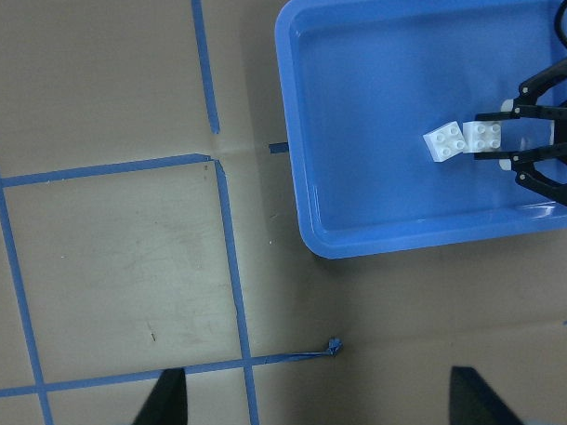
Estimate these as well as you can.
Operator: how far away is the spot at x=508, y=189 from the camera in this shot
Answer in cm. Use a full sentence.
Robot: The distance between the lens and the spot at x=508, y=189 is 47.9 cm.
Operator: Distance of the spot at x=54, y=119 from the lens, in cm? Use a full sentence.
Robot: Along the camera's viewing axis, the spot at x=54, y=119 is 46.0 cm out.
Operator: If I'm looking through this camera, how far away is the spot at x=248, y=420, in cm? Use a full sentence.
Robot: Relative to the camera, the spot at x=248, y=420 sits at a depth of 50.9 cm.
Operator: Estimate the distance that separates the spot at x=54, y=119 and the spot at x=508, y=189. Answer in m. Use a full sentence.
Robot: A straight line from the spot at x=54, y=119 to the spot at x=508, y=189 would be 0.500 m long.
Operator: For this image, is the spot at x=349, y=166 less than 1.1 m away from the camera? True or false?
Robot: true
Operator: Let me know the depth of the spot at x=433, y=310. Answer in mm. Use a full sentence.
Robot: Relative to the camera, the spot at x=433, y=310 sits at a depth of 496 mm.
